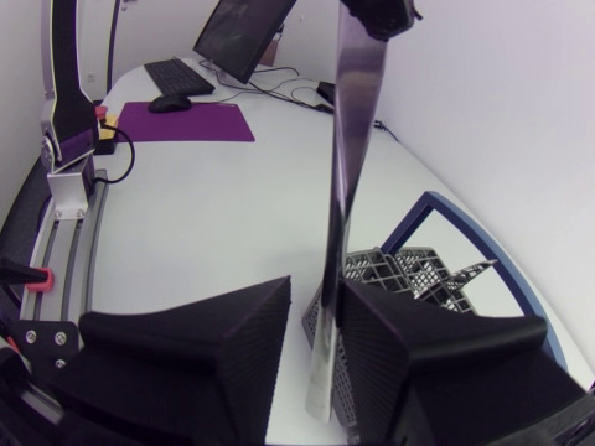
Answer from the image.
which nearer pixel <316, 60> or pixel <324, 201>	pixel <324, 201>
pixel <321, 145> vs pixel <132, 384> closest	pixel <132, 384>
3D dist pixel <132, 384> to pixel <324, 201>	20.4 in
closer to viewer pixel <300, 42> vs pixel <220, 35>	pixel <220, 35>
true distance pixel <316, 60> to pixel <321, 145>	40.1 in
